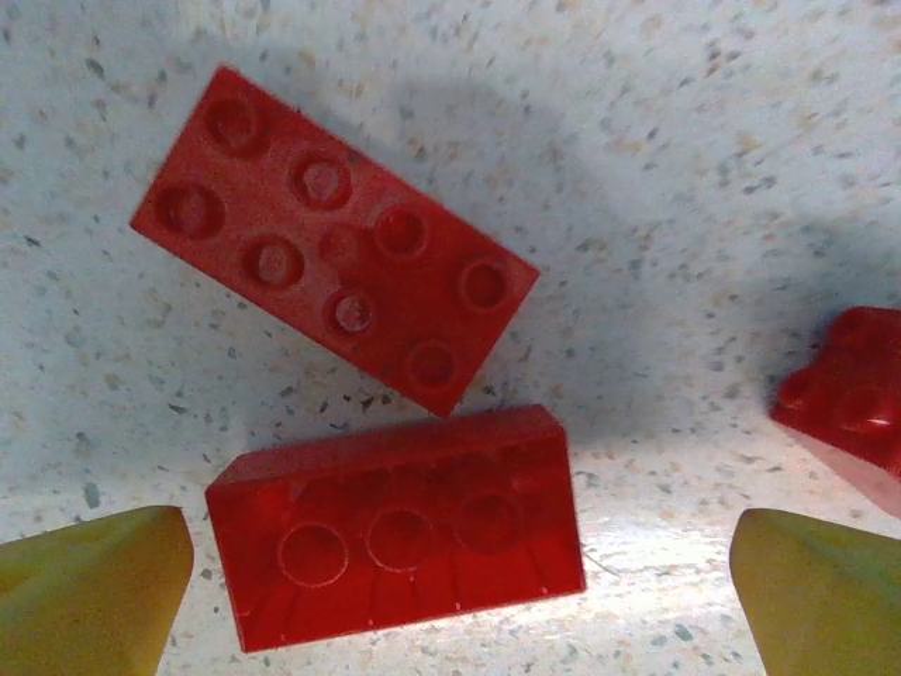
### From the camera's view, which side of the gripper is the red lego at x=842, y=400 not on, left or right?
left

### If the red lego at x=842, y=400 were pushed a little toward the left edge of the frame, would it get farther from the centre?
no

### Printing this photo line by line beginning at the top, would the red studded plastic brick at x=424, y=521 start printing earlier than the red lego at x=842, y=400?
no

